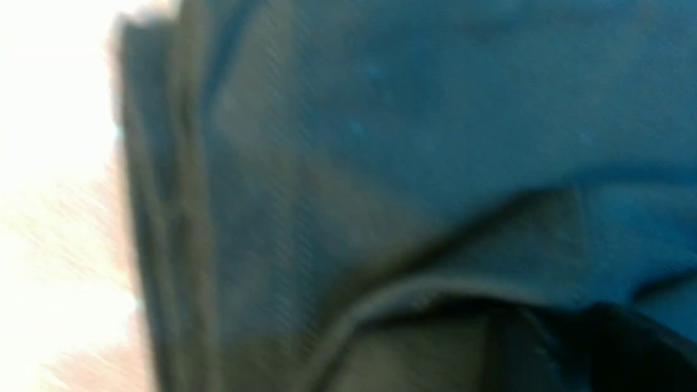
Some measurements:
Pixel (234, 219) sits 11.8 centimeters from the camera.
Measured in 3D, the distance from pixel (342, 228) to pixel (38, 99) is 6.9 centimeters.
Pixel (68, 266) appears at a camera distance of 12.9 centimeters.
The photo places pixel (342, 228) at a depth of 11.8 centimeters.
The distance between the lens and pixel (38, 99) is 12.2 centimeters.
The real-world distance between pixel (595, 140) and pixel (658, 85) is approximately 1.9 centimeters.
